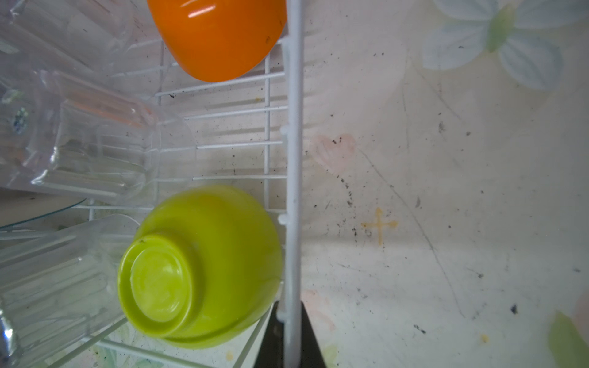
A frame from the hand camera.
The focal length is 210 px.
I want to know how far the orange bowl at [216, 34] is from the camera. Measure in inches. A rough figure will do.
About 6 inches.
Camera-to-spot at pixel [187, 158] range in inches? A rough figure will do.
About 8 inches.
Let me know the depth of the spot at pixel [387, 205]. Measure in inches. A rough figure will do.
About 6 inches.
What is the distance between the camera and the spot at pixel [394, 186] in inches? A rough figure will do.
About 6 inches.
The spot at pixel [521, 250] is how far from the camera in inches? A rough figure will do.
About 5 inches.
